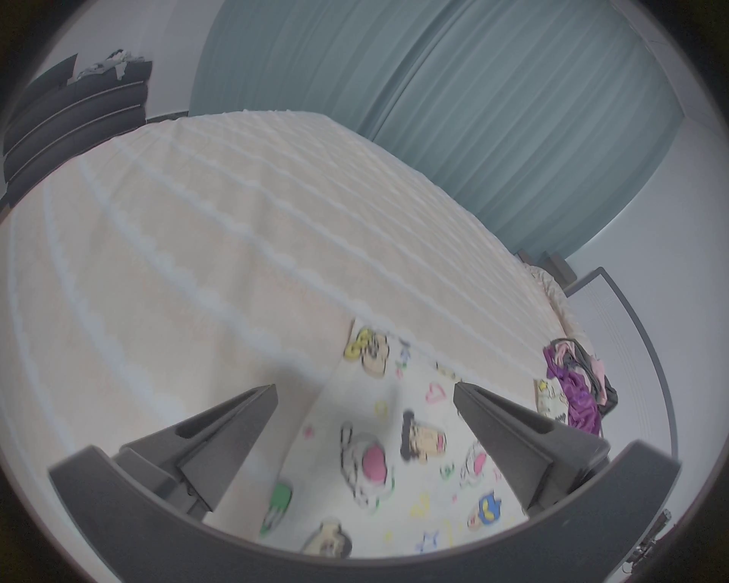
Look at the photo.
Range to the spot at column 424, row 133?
Somewhere near 0.898 m.
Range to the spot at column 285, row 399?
Somewhere near 0.117 m.
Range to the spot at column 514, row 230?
Somewhere near 1.121 m.
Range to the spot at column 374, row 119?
Somewhere near 0.906 m.
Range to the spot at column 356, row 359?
Somewhere near 0.160 m.
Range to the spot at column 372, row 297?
Somewhere near 0.212 m.
